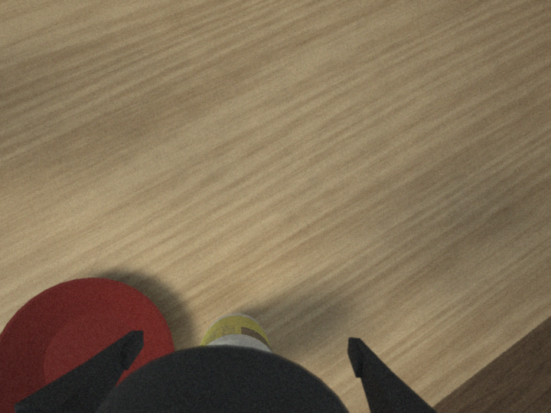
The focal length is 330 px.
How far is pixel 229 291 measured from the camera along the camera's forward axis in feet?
1.064

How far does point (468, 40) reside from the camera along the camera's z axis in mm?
407

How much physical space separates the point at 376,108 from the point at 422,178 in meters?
0.095

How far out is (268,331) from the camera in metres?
0.323

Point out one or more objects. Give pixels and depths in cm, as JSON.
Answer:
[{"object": "plate", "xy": [74, 333], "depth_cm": 29.8}]

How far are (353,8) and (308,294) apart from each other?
0.339 m

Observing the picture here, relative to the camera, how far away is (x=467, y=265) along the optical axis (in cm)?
35.9

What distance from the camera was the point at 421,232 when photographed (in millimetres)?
359

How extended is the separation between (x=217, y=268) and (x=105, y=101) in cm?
20.8

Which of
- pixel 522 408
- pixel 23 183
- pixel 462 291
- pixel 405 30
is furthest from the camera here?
pixel 522 408

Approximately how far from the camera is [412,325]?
34.1 centimetres

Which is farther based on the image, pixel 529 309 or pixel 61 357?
pixel 529 309

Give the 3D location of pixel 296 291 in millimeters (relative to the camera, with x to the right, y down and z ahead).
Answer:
(21, 86, 332)

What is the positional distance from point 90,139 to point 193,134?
102 mm

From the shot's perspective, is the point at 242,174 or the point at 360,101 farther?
the point at 360,101

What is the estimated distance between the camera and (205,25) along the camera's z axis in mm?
368

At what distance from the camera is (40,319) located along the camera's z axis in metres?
0.289

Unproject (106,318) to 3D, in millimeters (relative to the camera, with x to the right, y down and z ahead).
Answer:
(-156, 104, 304)
